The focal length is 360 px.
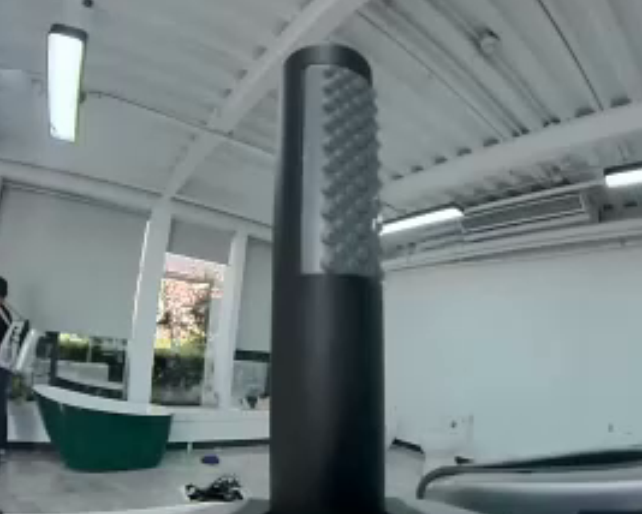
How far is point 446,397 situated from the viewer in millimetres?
4097

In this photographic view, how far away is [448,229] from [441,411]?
7.453 ft

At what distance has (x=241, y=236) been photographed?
4.413 meters

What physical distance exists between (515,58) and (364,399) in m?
2.394

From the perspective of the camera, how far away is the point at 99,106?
2511mm

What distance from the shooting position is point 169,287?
386.7 cm

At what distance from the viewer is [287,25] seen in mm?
1860

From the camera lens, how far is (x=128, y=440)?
2.637m

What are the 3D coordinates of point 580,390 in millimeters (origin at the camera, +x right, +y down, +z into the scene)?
(2600, 1226, 2975)

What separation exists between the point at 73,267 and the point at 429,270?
4240 mm

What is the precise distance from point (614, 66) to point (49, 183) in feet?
14.979

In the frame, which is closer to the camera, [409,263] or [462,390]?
[462,390]

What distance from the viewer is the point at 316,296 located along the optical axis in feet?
0.288

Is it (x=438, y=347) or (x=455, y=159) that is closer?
(x=455, y=159)

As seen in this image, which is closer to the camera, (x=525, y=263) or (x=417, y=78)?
(x=417, y=78)

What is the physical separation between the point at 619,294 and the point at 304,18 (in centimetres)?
351.9

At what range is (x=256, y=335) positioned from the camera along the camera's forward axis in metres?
4.397

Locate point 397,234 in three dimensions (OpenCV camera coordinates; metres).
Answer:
(1.007, -0.314, 4.763)

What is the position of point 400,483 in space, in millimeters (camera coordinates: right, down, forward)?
(796, 2202, 3050)

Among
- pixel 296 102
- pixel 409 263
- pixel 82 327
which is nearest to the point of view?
pixel 296 102

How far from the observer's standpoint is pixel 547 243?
334.7cm

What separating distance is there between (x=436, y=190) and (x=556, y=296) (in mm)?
1745

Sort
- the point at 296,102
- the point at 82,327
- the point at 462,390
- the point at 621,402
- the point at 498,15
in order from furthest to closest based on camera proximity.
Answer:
1. the point at 462,390
2. the point at 82,327
3. the point at 621,402
4. the point at 498,15
5. the point at 296,102
